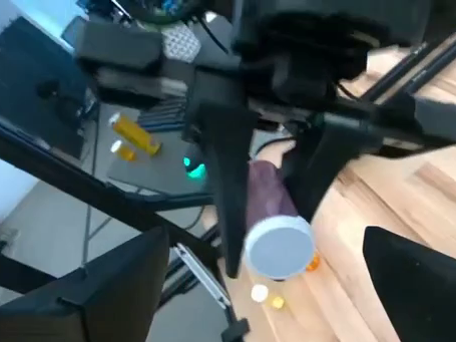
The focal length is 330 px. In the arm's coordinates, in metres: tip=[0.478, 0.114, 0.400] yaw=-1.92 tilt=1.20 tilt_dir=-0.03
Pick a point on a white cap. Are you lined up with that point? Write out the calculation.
White cap: at (280, 248)
Where the gripper would land if lowered straight down: (308, 267)
Gap right in the picture ≈ -0.006 m
Gap up in the picture ≈ 0.006 m
Picture right, in the arm's axes = (cos(yaw), sin(yaw)) = (cos(-1.92), sin(-1.92)) = (-0.342, -0.940)
Picture up, in the arm's axes = (-sin(yaw), cos(yaw)) = (0.940, -0.342)
Move = gap right × picture right + gap up × picture up = -0.006 × (-0.342, -0.940) + 0.006 × (0.940, -0.342) = (0.008, 0.004) m
Goal = tip + move = (0.478, 0.114) + (0.008, 0.004) = (0.486, 0.118) m
Distance to move = √(0.008² + 0.004²) = 0.009 m
Lined up (within 0.02 m)? 0.009 < 0.02, so yes
